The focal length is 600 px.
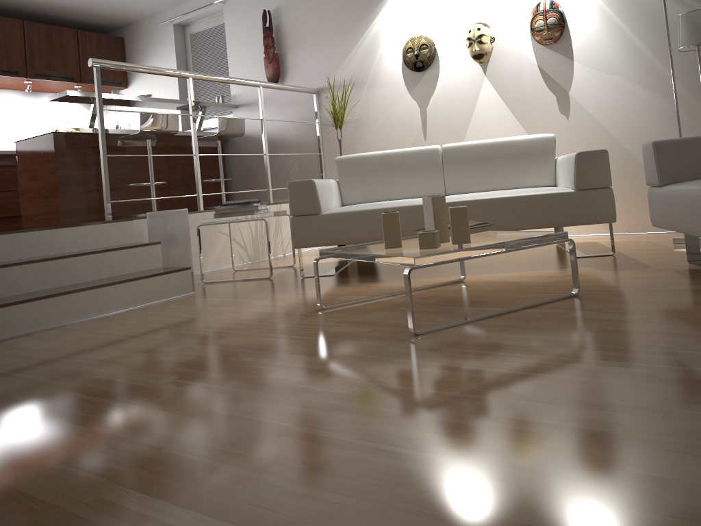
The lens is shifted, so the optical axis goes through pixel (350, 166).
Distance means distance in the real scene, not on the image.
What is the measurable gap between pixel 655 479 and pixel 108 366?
161 cm

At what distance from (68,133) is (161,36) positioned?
2441mm

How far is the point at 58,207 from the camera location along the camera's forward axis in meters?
4.87

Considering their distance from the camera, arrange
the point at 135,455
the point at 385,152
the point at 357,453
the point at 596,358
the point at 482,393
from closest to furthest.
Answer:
the point at 357,453 → the point at 135,455 → the point at 482,393 → the point at 596,358 → the point at 385,152

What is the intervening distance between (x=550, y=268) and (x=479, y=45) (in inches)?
85.7

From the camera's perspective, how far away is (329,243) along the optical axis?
341 centimetres

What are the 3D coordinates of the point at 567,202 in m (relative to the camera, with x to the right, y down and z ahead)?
(1.15, 0.19, 3.18)

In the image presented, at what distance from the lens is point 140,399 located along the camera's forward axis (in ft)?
5.09

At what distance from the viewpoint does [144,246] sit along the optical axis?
3426mm

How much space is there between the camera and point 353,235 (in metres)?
3.38

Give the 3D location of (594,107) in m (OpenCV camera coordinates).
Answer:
(1.74, -0.43, 4.28)

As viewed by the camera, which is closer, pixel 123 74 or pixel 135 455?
pixel 135 455

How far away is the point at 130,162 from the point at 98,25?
2741mm

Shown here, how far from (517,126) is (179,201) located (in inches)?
128

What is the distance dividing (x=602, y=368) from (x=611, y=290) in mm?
980

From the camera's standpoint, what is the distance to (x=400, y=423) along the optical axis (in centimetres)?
123

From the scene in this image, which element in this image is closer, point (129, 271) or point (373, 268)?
point (129, 271)

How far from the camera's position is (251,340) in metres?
2.09

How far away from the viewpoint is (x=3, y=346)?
7.87 ft

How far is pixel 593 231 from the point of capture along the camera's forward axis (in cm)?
431

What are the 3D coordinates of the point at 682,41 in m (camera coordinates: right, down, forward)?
(1.88, -0.71, 3.39)

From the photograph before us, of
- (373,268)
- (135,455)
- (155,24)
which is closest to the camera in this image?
(135,455)
